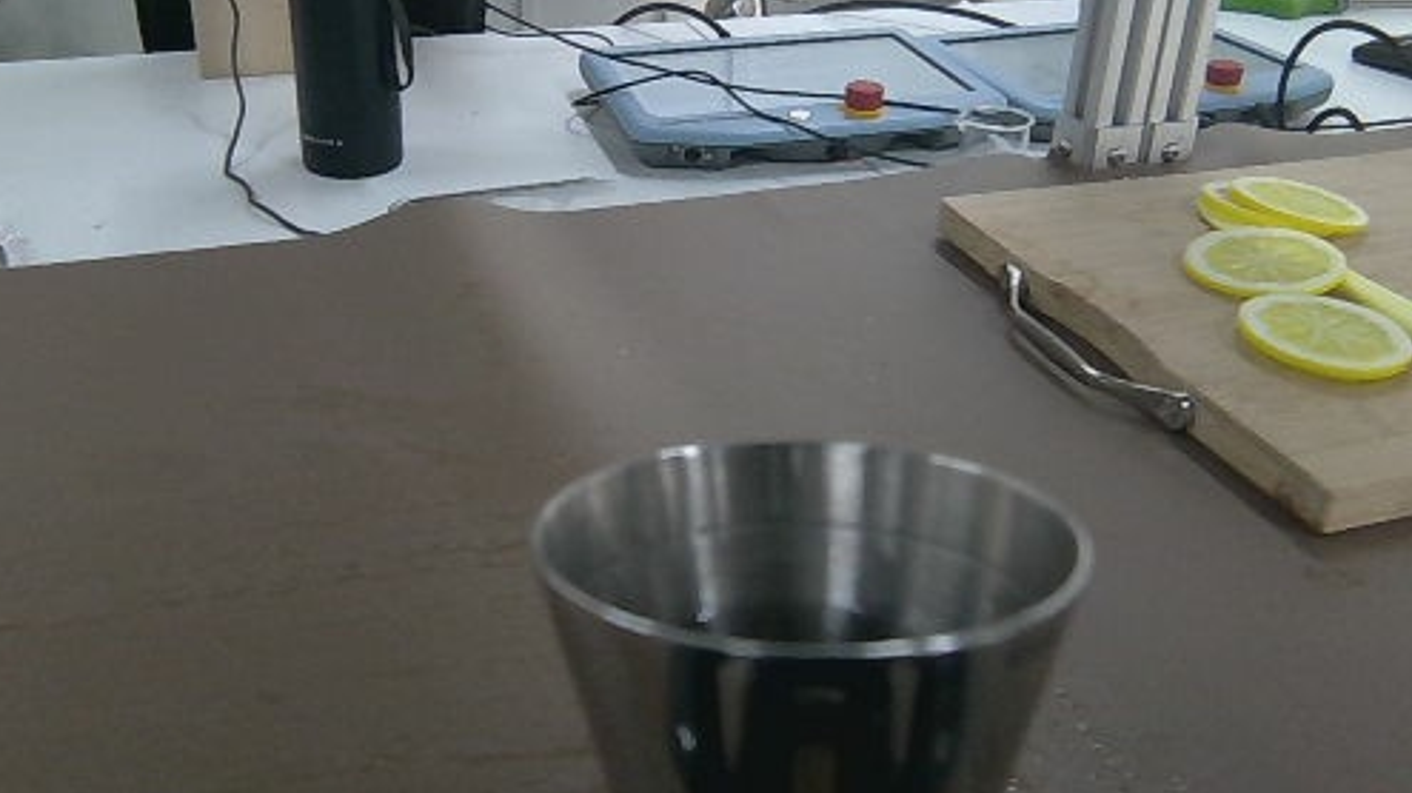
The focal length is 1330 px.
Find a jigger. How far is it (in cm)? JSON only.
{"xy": [834, 583], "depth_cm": 18.8}
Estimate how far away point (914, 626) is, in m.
0.186
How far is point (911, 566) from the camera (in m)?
0.187
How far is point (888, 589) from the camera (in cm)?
18.7
